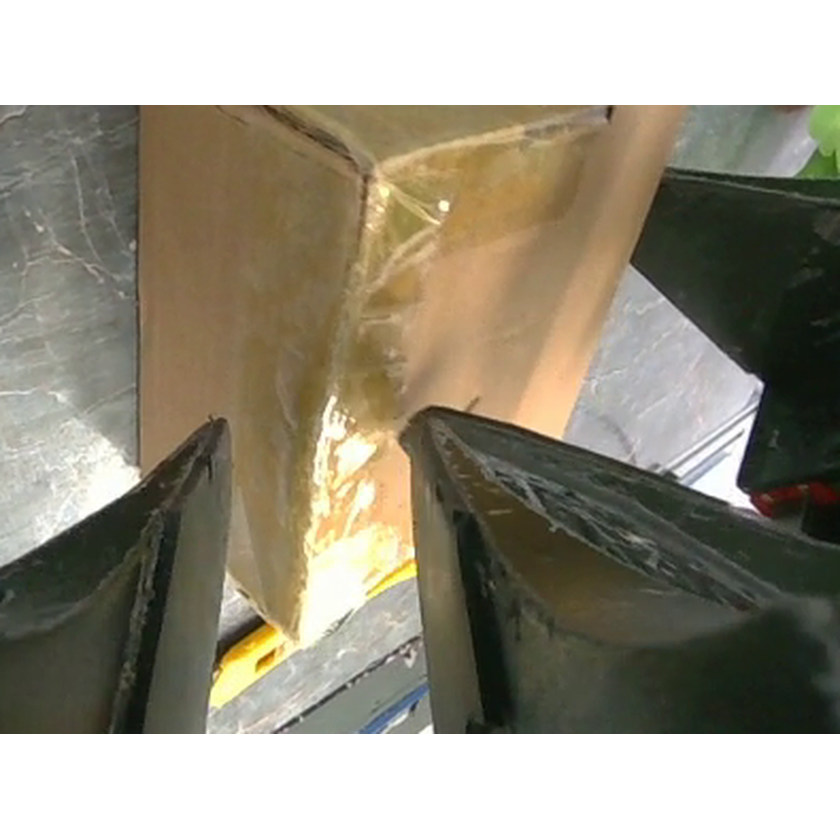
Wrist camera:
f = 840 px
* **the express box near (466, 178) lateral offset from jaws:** Right: 2.4cm
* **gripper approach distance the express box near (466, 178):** 2.3cm
